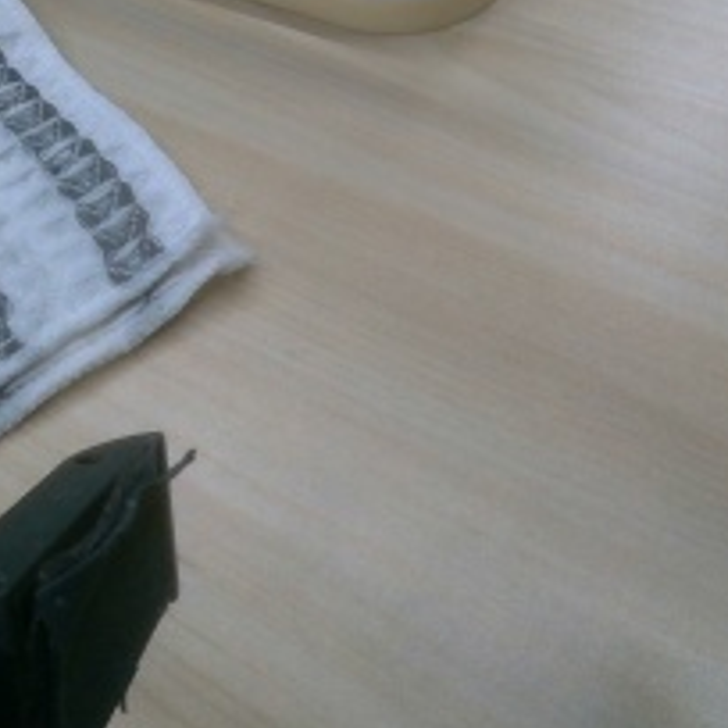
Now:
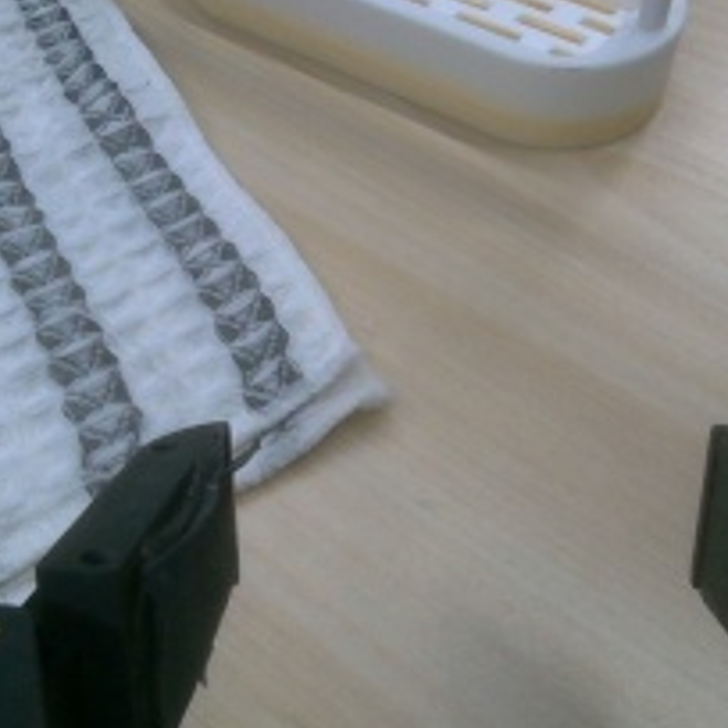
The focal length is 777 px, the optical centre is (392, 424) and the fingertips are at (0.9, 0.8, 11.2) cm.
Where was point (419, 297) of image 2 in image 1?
[277, 173]
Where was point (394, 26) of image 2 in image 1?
out of view
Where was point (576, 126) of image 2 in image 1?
[426, 7]
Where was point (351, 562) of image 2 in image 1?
[222, 411]
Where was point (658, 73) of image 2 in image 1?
out of view
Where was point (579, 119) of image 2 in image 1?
[429, 0]
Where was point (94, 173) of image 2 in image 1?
out of view
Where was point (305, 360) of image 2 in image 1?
[165, 235]
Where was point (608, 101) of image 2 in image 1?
out of view
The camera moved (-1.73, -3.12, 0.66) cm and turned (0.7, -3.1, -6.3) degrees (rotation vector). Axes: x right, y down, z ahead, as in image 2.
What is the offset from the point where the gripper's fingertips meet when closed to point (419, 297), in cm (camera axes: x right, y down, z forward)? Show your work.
Match in image 1: (277, 173)
Lens distortion: small
Corrected for the turn = (277, 173) rotated by (-0.7, 3.1, 6.3) degrees = (347, 176)
Parallax in y = 176 − 297 = -121 px
Pixels from centre = 176 − 424 = -248 px
Depth = (focal length × move down − pixels from centre × move ahead) / parallax = (777 × (-3.12) − (-248) × 0.66) / (-121) = (-2424.24 − (-163.68)) / (-121) = -2260.56 / (-121) = 18.7 cm
Right of the camera = (x − centre x) × depth / focal length = (419 − 392) × 18.7 / 777 = 0.6 cm
Down from the camera = (y − centre y) × depth / focal length = (297 − 424) × 18.7 / 777 = -3.1 cm
Offset = (right, down, depth) − fingertips = (0.6, -3.1, 18.7) − (0.9, 0.8, 11.2) = (-0.3, -3.9, 7.5) cm
Between the fingers? no
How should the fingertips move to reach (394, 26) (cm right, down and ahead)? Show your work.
Match in image 1: out of view, so can't triangulate
Estimated depth ≈ 20.9 cm
Right of the camera = (x − centre x) × depth / focal length = (394 − 392) × 20.9 / 777 = 0.1 cm
Down from the camera = (y − centre y) × depth / focal length = (26 − 424) × 20.9 / 777 = -10.7 cm
Offset = (right, down, depth) − fingertips = (0.1, -10.7, 20.9) − (0.9, 0.8, 11.2) = (-0.8, -11.5, 9.7) cm
Between the fingers? no
